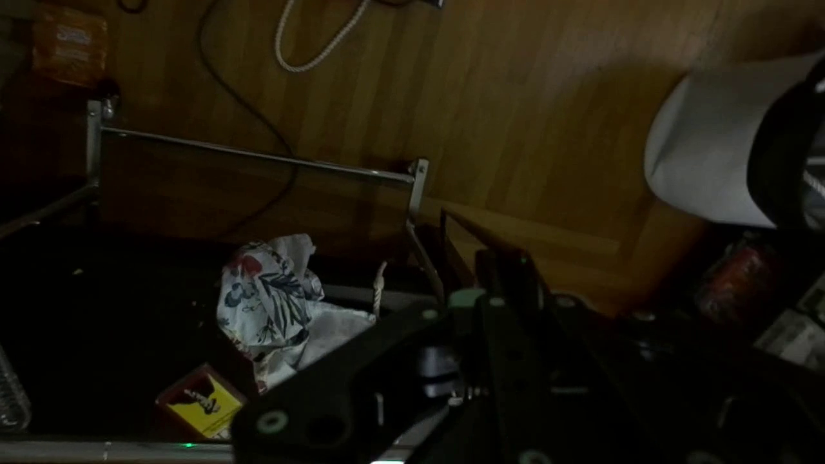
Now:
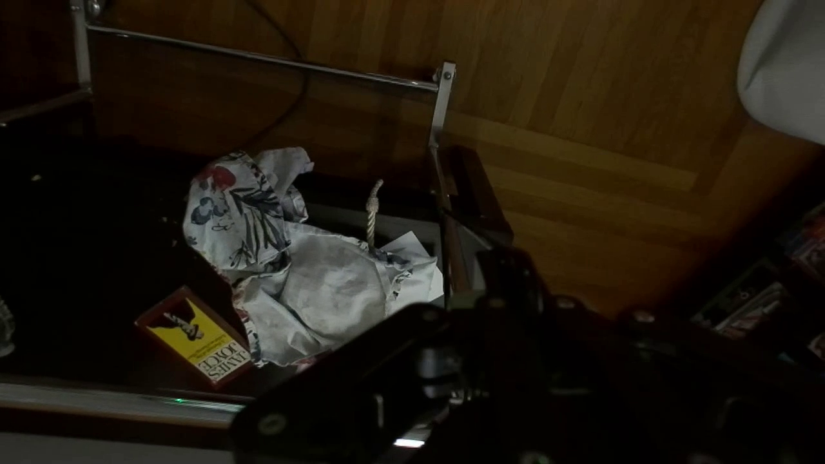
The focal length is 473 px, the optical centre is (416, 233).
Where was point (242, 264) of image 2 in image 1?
[268, 340]
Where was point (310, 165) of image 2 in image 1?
[313, 248]
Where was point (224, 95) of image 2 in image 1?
[219, 184]
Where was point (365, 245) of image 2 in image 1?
[372, 317]
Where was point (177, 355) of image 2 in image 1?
[193, 429]
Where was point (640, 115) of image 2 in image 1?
[573, 197]
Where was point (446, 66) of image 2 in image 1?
[420, 161]
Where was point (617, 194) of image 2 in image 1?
[559, 262]
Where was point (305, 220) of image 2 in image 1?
[322, 298]
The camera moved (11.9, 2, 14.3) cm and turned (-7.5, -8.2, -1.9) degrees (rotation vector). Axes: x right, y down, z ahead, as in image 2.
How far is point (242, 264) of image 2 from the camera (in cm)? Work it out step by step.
Same point in image 1: (268, 340)
Lens distortion: small
Corrected for the turn = (268, 340) rotated by (7.5, 8.2, 1.9) degrees = (340, 270)
Parallax in x = 340 - 242 = 98 px
Pixels from centre = 340 - 416 = -76 px
Depth = (focal length * move right - pixels from centre * move ahead) / parallax = (473 * 11.9 - (-76) * 14.3) / 98 = (5628.7 - (-1086.8)) / 98 = 6715.5 / 98 = 68.5 cm
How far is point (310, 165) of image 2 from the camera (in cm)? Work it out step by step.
Same point in image 1: (313, 248)
Lens distortion: small
Corrected for the turn = (313, 248) rotated by (7.5, 8.2, 1.9) degrees = (383, 184)
Parallax in x = 383 - 310 = 73 px
Pixels from centre = 383 - 416 = -33 px
Depth = (focal length * move right - pixels from centre * move ahead) / parallax = (473 * 11.9 - (-33) * 14.3) / 73 = (5628.7 - (-471.9)) / 73 = 6100.6 / 73 = 83.6 cm
